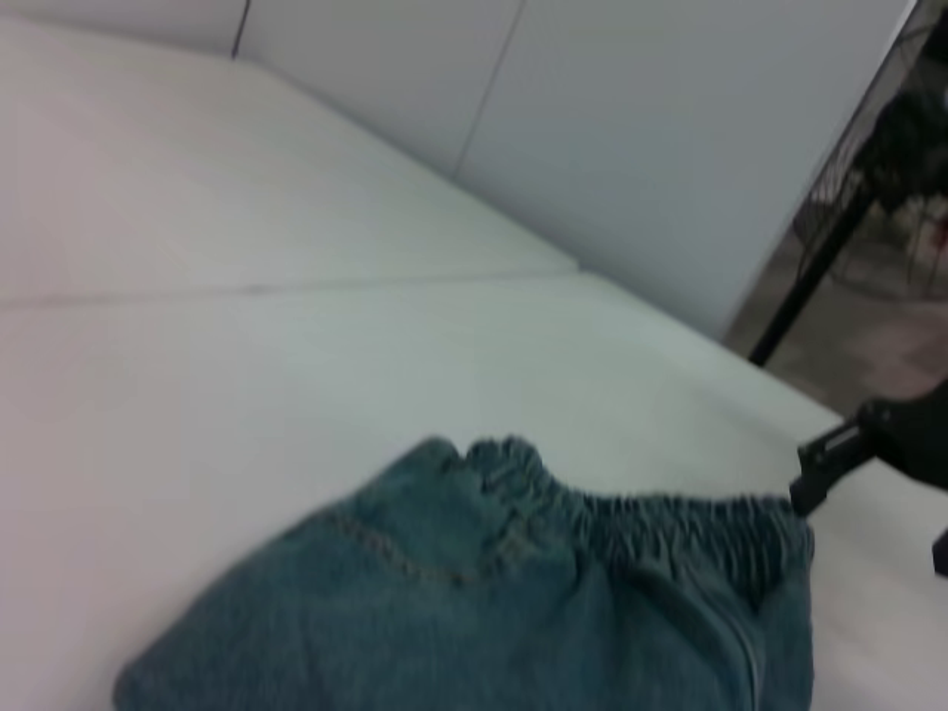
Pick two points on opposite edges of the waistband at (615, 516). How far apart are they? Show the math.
True size ≈ 16.8 cm
Endpoints: (483, 487), (810, 560)
Size in pixels = sqrt((810 - 483)^2 + (560 - 487)^2) = 335 px
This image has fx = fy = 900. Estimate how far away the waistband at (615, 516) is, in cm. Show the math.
Depth = focal length * true size / size in pixels = 900 * 16.8 / 335 = 45.1 cm
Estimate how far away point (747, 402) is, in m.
0.771
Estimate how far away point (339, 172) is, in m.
0.905
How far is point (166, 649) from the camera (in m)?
0.292
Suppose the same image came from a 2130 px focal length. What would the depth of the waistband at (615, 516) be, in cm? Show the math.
Depth = focal length * true size / size in pixels = 2130 * 16.8 / 335 = 106.8 cm
